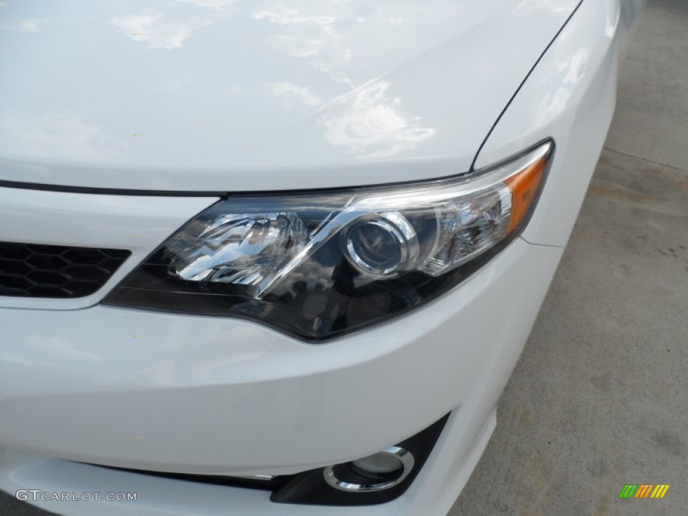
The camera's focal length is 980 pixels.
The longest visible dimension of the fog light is 0.12 m.
